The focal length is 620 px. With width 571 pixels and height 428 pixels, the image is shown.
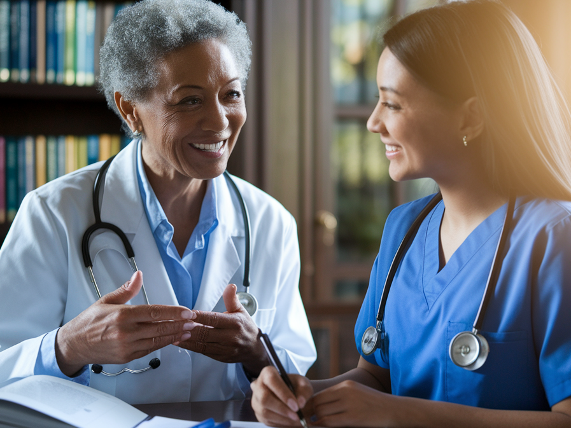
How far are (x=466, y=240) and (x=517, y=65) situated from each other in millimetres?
316

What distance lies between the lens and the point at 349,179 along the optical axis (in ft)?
9.16

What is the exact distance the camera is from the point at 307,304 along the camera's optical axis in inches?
106

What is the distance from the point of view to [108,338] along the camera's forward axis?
3.50ft

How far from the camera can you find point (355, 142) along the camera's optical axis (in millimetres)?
2794

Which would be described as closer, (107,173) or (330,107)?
(107,173)

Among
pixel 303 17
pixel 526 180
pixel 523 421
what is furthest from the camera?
pixel 303 17

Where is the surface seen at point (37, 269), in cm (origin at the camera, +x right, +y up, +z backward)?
(-53, -12, -131)

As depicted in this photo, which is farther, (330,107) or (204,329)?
(330,107)

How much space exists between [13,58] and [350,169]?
1447 millimetres

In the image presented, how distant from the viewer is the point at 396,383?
1201 millimetres

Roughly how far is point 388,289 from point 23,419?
697 millimetres

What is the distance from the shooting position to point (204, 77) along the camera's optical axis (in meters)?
1.41

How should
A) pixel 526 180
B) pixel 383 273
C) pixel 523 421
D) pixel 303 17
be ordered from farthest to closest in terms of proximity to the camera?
pixel 303 17
pixel 383 273
pixel 526 180
pixel 523 421

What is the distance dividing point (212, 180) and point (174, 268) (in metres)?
0.26

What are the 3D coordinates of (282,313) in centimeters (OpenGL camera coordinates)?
(-1, -25, -154)

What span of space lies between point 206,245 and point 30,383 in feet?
2.00

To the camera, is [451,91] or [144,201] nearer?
[451,91]

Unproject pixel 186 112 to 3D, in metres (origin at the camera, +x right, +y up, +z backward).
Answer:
(-0.23, 0.23, -1.42)

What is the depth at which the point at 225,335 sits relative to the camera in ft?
3.88

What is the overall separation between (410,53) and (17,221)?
0.92 metres

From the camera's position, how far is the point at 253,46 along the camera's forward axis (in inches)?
93.8

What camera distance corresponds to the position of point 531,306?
100cm
